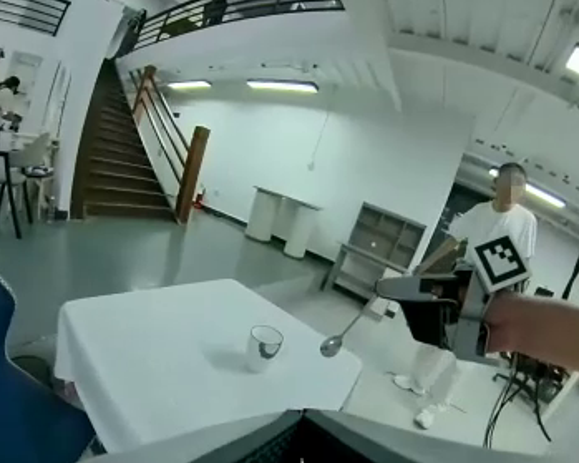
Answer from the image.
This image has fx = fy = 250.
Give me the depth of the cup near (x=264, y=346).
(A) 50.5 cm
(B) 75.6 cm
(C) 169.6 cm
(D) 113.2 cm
A

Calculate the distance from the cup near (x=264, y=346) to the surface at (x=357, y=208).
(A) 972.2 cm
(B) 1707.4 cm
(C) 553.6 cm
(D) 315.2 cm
D

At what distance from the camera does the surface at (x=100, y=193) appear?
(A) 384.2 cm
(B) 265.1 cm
B

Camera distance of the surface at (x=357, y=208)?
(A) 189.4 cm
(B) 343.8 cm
B

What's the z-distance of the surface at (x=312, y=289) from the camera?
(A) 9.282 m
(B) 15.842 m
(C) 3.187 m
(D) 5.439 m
C

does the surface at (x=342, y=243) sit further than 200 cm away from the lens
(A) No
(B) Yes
B

